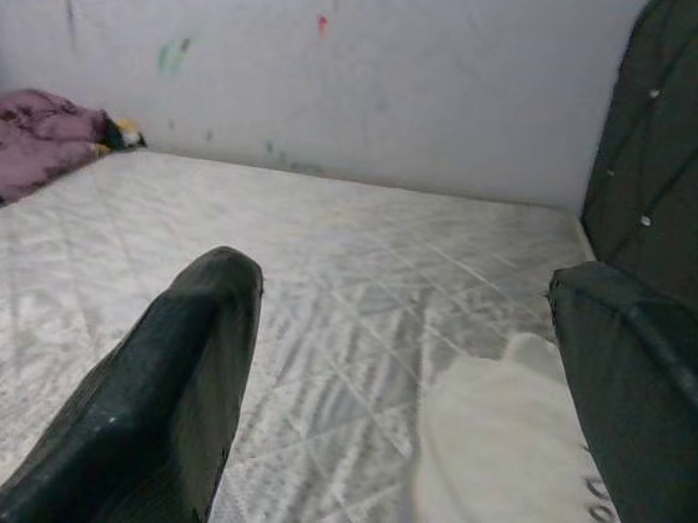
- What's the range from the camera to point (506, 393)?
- 50.2 centimeters
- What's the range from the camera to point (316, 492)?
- 55.8 centimeters
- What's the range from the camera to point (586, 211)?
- 117.6 centimeters
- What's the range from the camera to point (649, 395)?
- 6.7 centimeters
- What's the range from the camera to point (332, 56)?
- 127.3 centimeters
